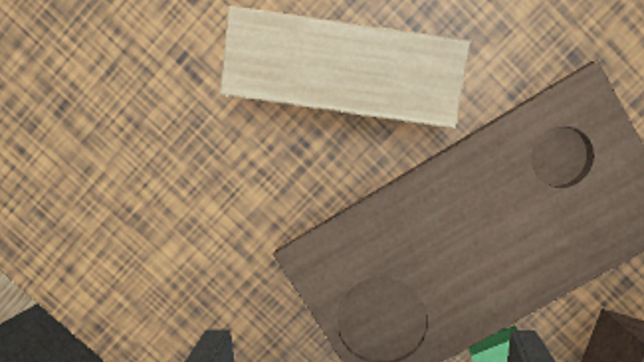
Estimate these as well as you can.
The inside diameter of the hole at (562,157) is 2.6cm.
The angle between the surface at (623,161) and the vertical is 90 deg.
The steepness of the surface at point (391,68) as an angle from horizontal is 0 deg.
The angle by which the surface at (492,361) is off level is 0 deg.
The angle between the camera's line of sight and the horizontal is 81 deg.
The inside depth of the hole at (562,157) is 0.8cm.
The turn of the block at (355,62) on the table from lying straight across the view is 8 deg.
